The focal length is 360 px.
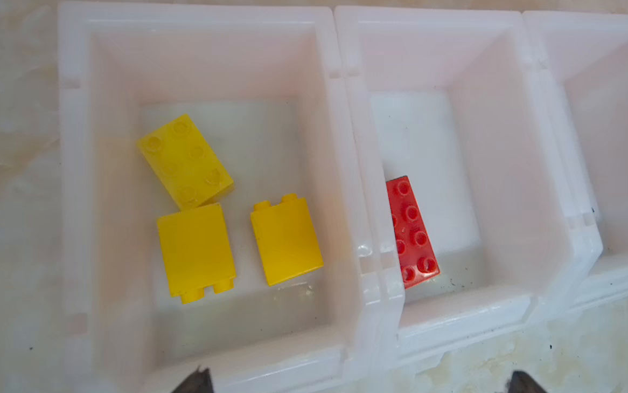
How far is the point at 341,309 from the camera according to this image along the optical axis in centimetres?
19.9

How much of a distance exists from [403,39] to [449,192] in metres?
0.113

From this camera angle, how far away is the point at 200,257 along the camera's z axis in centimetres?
19.7

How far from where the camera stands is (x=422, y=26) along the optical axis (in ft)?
0.632

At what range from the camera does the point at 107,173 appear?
0.171 m

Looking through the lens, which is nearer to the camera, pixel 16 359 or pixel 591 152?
pixel 16 359

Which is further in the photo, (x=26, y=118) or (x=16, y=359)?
(x=26, y=118)

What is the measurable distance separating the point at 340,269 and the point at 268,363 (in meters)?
0.054

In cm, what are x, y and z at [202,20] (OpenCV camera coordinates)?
(-5.0, -7.7, 17.4)

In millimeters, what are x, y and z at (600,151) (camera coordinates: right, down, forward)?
(239, -35, 272)

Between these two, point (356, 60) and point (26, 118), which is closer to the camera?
point (356, 60)

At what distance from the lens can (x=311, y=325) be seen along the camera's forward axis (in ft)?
0.751

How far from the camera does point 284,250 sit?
204mm

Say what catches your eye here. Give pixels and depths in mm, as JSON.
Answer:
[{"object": "bins", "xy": [208, 14], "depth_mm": 174}]

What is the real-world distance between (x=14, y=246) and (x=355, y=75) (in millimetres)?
202

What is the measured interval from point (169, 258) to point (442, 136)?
0.199 metres

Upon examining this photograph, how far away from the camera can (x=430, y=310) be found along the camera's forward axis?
21.0cm

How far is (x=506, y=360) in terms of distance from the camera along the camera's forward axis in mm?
246
